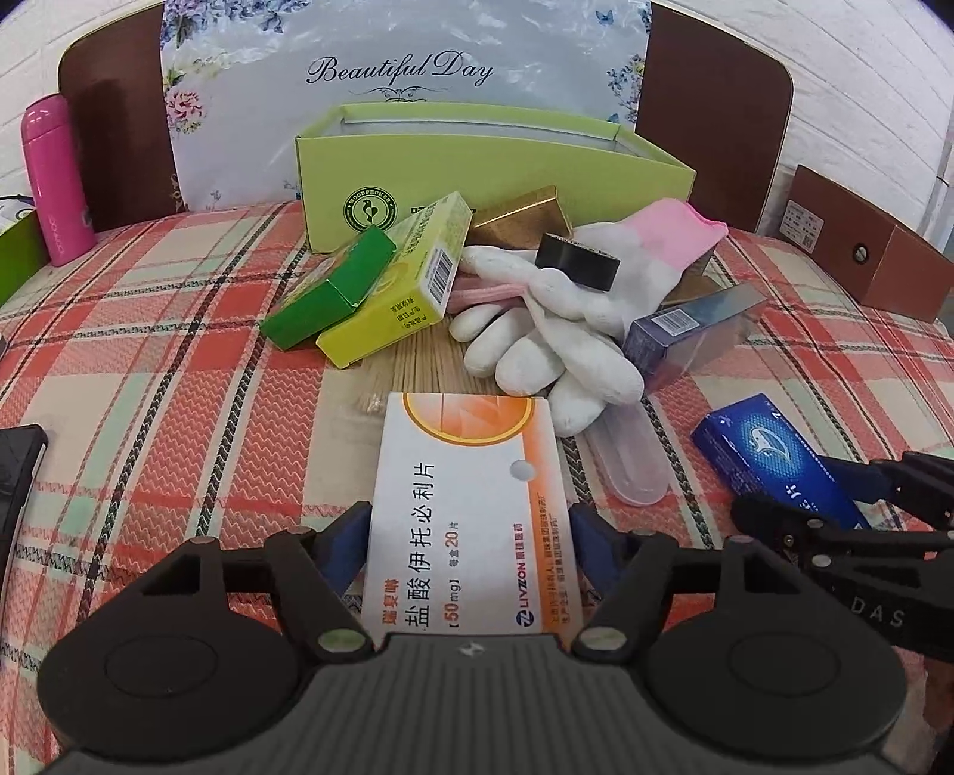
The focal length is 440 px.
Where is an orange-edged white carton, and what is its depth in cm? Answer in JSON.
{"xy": [471, 545], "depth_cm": 12.8}
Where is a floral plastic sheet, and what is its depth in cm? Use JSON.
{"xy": [250, 71], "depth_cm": 28.7}
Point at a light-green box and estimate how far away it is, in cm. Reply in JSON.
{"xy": [372, 163], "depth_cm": 24.6}
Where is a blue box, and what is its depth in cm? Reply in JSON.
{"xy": [753, 448], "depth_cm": 17.5}
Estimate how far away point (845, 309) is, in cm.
33.4
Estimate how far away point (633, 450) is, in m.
0.19
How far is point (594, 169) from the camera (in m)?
0.26
